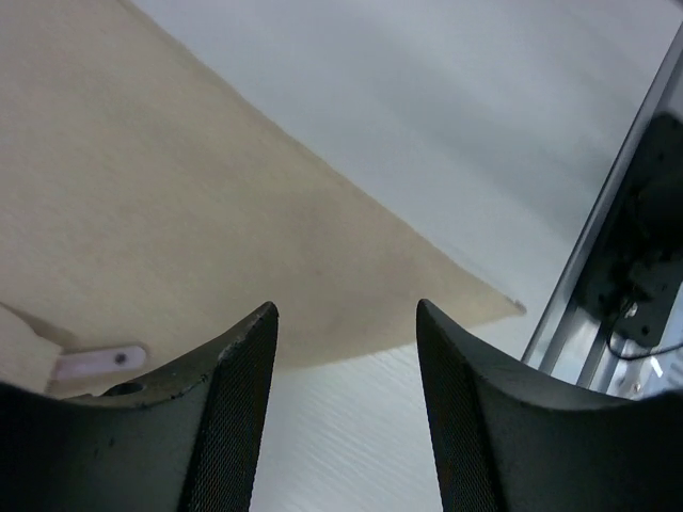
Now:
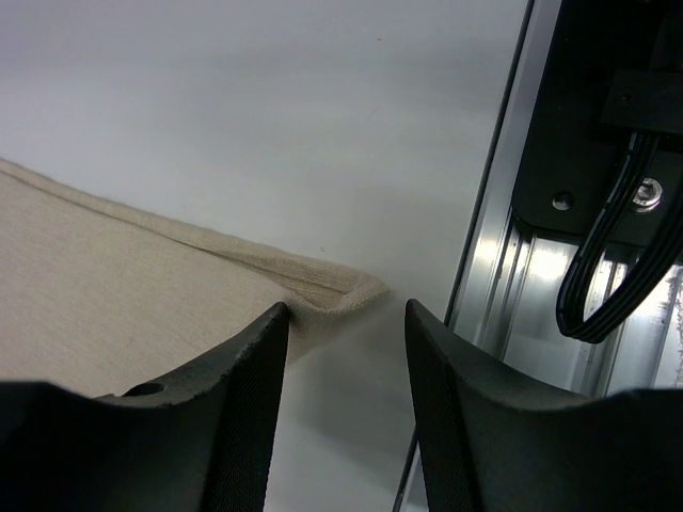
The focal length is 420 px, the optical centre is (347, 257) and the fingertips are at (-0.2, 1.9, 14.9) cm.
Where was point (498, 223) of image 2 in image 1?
[566, 300]
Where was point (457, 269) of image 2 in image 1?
[541, 316]
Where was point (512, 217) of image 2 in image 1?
[573, 299]
